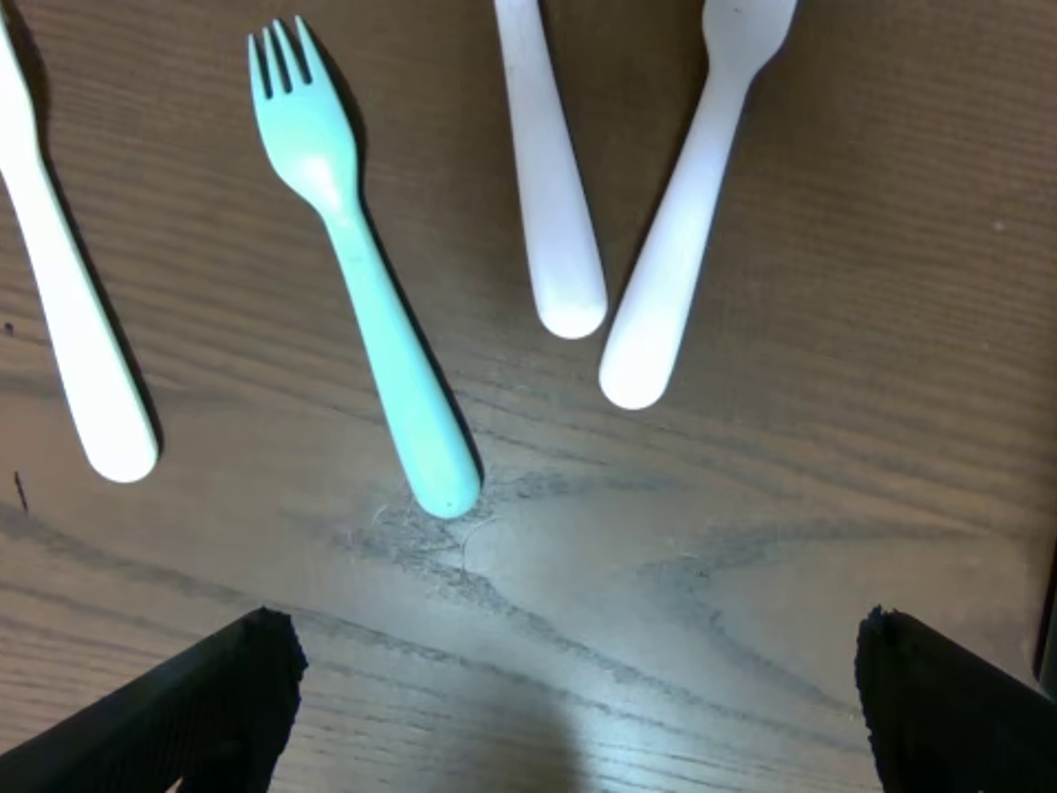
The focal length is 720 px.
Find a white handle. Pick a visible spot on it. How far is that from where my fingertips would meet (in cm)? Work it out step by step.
Where the fingertips would meet: at (564, 651), depth ~ 9.5 cm
White handle: at (562, 254), depth ~ 21.6 cm
Forward = object depth - fingertip depth = 21.6 - 9.5 = 12.1 cm
Right of the fingertips ~ -0.2 cm
Down from the fingertips ~ -7.7 cm
Distance = sqrt(forward**2 + right**2 + down**2) = sqrt(12.1**2 + (-0.2)**2 + (-7.7)**2) = 14.3 cm
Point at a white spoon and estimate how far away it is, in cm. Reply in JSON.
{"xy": [734, 36], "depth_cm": 20.7}
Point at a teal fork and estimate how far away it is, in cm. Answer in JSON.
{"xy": [304, 128], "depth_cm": 20.7}
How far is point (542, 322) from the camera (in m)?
0.228
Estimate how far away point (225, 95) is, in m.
0.216
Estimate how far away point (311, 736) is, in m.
0.254
